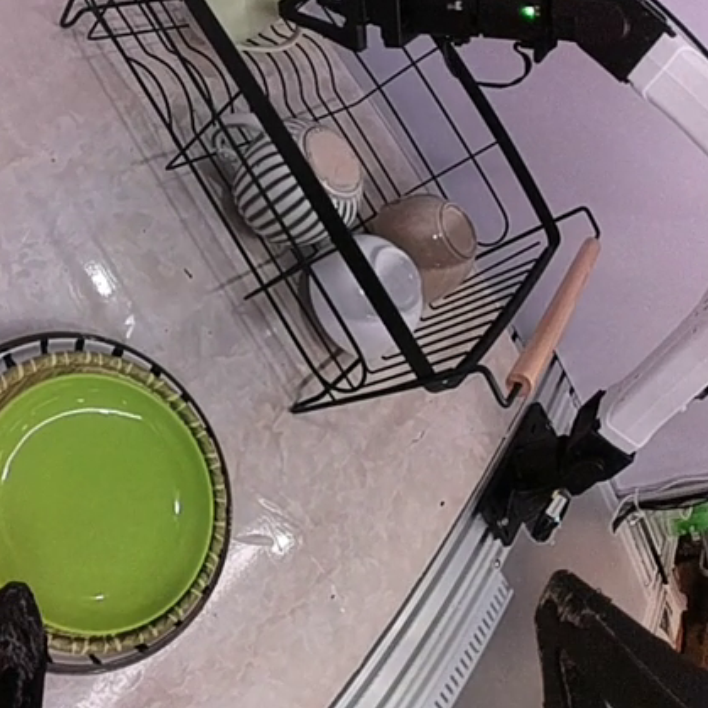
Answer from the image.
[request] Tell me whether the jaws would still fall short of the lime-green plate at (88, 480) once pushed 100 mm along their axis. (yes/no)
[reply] Yes.
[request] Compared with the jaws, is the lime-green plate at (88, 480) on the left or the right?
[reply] Left.
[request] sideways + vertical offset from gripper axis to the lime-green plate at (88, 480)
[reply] Left 112 mm and down 141 mm.
